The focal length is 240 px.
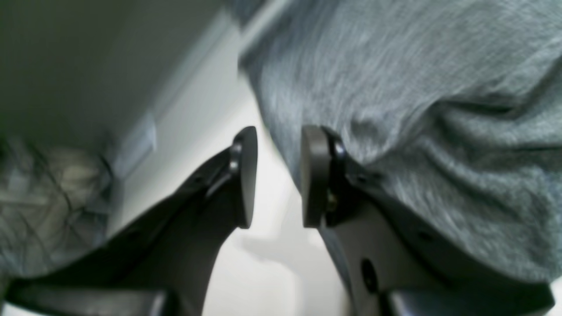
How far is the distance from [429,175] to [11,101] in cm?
62.2

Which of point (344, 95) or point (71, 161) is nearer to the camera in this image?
point (344, 95)

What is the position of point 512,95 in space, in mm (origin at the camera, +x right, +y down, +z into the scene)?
(131, -38, 136)

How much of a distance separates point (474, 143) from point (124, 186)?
51.7cm

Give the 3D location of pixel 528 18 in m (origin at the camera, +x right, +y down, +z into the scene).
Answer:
(0.149, -0.087, 0.142)

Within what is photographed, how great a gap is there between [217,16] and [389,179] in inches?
16.24

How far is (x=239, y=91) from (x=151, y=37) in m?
0.237

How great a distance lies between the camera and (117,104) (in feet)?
1.546

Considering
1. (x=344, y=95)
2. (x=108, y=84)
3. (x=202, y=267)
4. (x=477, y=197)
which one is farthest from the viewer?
(x=108, y=84)

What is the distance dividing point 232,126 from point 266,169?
8.9 cm

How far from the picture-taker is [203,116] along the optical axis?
348 millimetres

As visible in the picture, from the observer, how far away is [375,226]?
0.071 meters

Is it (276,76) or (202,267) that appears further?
(276,76)

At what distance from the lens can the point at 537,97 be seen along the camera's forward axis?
0.130 metres

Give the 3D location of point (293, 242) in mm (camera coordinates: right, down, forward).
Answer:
(6, 68, 197)

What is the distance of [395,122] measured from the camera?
174 mm

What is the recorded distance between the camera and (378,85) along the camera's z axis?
0.629 ft

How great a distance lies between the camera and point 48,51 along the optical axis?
37.3cm

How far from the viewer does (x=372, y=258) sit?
7.5 centimetres

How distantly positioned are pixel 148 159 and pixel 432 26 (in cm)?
43.8

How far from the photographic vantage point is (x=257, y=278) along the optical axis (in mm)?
209

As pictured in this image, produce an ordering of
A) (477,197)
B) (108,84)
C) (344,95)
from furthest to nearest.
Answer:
(108,84) → (344,95) → (477,197)

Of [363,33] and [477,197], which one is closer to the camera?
[477,197]
